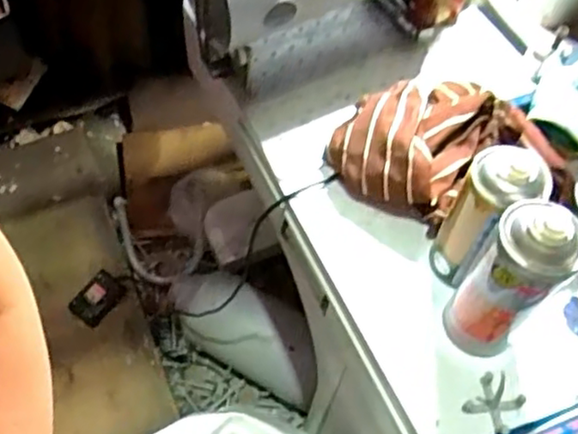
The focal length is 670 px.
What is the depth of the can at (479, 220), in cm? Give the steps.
Edge pixels: (430, 266), (543, 160)
Real size ≈ 14.3 cm
Apparent size = √((543 − 430)² + (266 − 160)²) = 155 px
Distance = focal length × real size / apparent size = 670 × 14.3 / 155 = 61.8 cm
